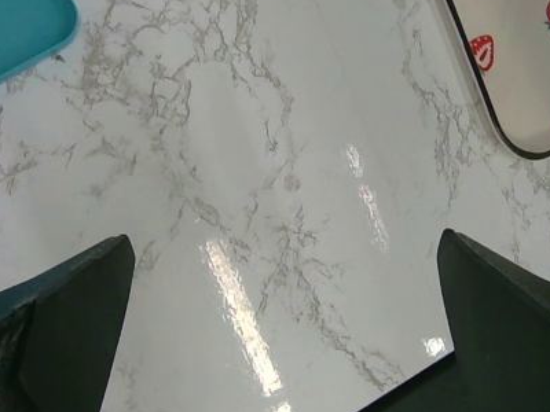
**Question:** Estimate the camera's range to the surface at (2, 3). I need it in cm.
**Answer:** ~33.1 centimeters

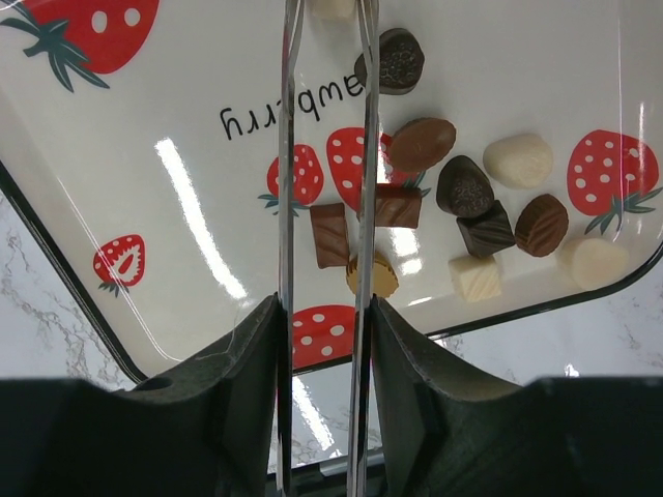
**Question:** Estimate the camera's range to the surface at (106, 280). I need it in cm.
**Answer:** ~25.4 centimeters

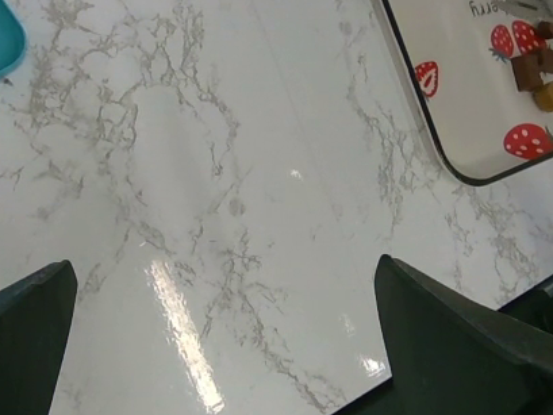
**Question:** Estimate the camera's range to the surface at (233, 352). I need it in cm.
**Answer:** ~36.8 centimeters

